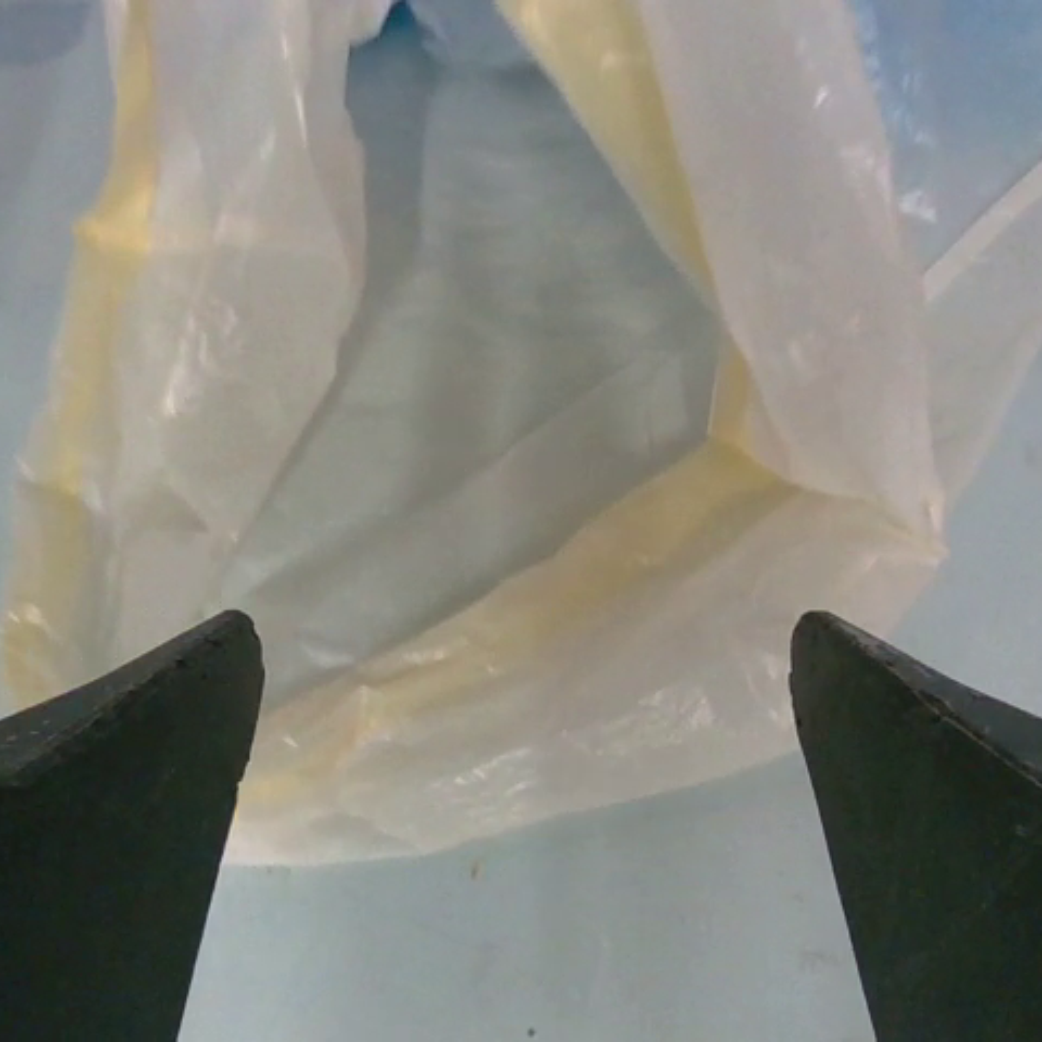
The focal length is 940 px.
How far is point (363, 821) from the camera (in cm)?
26.3
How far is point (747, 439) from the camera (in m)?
0.296
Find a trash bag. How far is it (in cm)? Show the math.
Location: (532, 389)
Opposite edges: (35, 431), (993, 431)
Apparent span = 993 - 35 = 958 px
Physical span ~ 33.4 cm
Depth = focal length * physical span / apparent span = 940 * 33.4 / 958 = 32.8 cm
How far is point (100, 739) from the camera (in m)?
0.094
